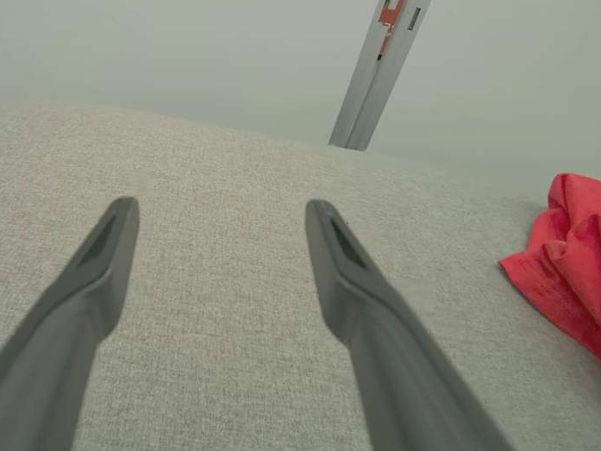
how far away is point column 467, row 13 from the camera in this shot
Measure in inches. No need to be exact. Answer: 28
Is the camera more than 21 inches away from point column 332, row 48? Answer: Yep
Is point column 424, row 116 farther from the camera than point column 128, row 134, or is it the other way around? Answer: point column 424, row 116
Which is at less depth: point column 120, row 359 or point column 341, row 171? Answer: point column 120, row 359
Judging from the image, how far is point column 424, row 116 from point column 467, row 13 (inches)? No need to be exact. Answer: 7
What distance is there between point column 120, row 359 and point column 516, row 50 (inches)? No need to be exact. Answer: 31
